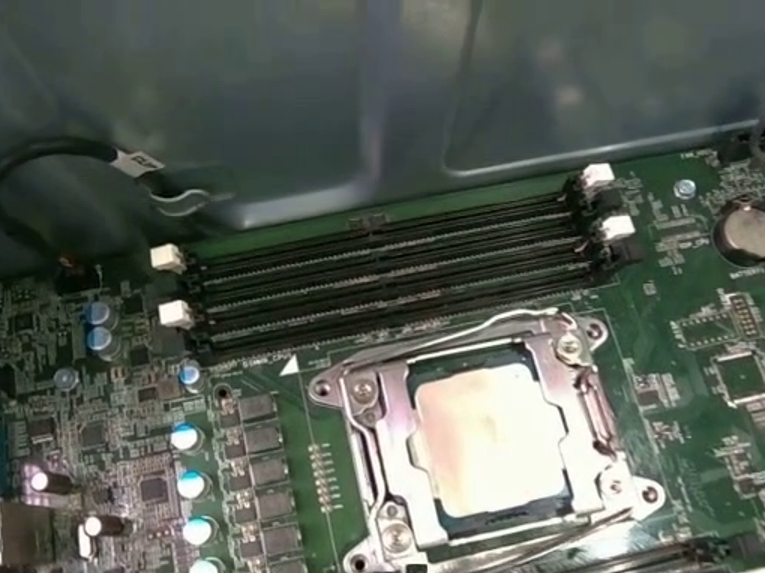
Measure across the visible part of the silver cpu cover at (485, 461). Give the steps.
Real span ~ 7.3 cm
Edge pixels: (451, 334), (511, 557)
Span in the image = sqrt((511 - 451)**2 + (557 - 334)**2) = 231 px
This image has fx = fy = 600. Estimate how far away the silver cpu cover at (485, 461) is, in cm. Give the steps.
Depth = focal length * real span / span in the image = 600 * 7.3 / 231 = 19.0 cm
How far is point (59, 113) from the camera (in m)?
0.148
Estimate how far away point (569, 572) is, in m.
0.179
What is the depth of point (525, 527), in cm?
17.8
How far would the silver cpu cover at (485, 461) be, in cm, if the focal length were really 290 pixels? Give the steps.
Depth = focal length * real span / span in the image = 290 * 7.3 / 231 = 9.2 cm
